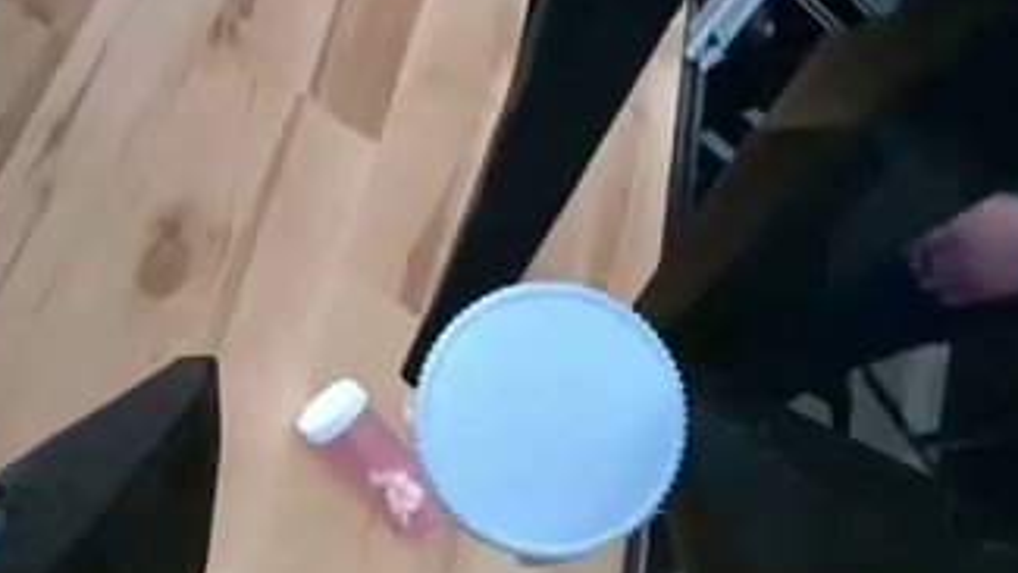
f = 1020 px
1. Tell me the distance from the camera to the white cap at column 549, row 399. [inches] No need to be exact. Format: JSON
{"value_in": 4}
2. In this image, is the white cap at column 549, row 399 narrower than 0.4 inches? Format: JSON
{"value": false}
